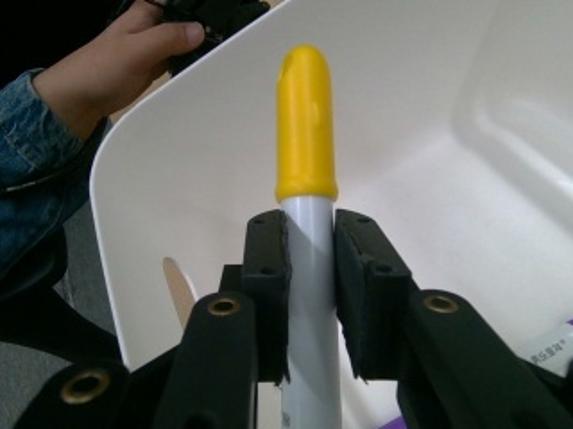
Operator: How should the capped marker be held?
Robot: Gently, by its barrel
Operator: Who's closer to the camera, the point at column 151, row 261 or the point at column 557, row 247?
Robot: point at column 151, row 261
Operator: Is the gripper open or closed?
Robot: It is closed around an object.
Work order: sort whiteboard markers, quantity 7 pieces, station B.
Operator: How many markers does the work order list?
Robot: The work order lists 7 pieces.
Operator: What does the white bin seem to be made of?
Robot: It seems to be made of smooth plastic.
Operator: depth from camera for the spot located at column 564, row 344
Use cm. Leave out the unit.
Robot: 20.5
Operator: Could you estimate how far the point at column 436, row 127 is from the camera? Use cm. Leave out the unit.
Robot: 27.1
